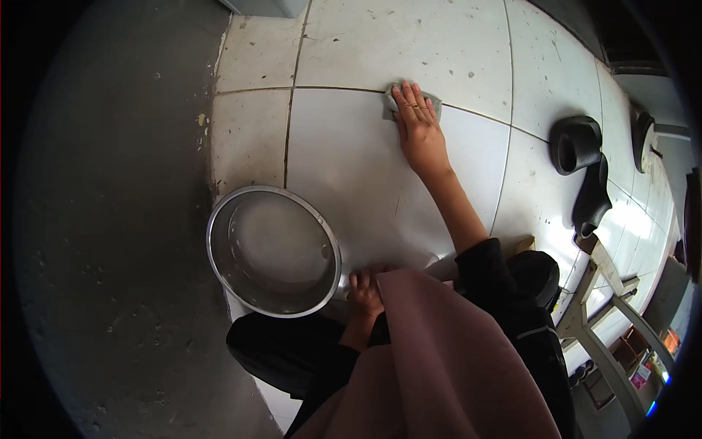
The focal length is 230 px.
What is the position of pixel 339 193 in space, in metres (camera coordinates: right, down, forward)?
(-0.030, -0.052, 0.370)

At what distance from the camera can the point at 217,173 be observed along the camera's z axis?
35.8 cm

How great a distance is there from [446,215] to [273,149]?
29.6 centimetres

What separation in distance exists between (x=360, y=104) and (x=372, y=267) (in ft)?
0.911

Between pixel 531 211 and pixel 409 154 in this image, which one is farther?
pixel 531 211

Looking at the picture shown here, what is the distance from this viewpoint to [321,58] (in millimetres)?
292

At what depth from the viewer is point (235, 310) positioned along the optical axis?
47.6cm

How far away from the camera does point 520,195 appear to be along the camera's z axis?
369 mm

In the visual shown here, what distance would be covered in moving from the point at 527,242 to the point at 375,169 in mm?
370

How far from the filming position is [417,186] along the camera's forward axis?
37.4 cm

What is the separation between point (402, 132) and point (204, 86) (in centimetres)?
35.6

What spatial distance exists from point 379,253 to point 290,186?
0.643ft

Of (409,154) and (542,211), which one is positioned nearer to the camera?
(409,154)

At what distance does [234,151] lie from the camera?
344mm

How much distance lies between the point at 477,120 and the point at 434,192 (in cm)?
17.0

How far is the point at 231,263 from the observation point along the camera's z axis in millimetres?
357

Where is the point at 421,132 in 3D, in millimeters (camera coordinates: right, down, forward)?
(90, -131, 290)

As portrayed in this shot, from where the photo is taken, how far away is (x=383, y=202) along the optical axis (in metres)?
0.375

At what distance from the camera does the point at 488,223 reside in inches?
15.28

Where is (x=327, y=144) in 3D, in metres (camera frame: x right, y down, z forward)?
(-0.047, -0.131, 0.345)
